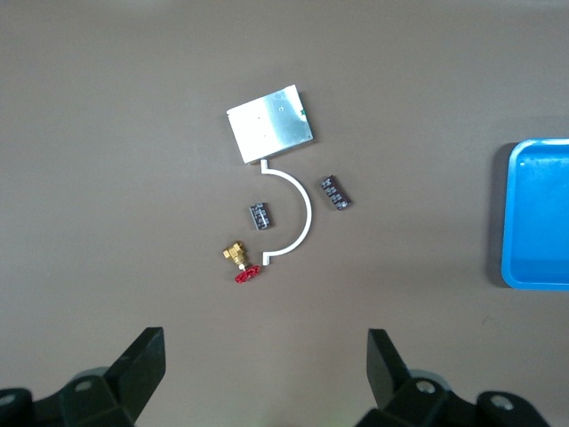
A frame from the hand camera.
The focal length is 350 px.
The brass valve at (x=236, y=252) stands 2.2cm high.
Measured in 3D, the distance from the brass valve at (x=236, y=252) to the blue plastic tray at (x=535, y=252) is 55.1cm.
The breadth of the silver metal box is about 13.0cm.
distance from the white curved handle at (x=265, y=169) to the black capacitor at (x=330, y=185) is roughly 12.2cm
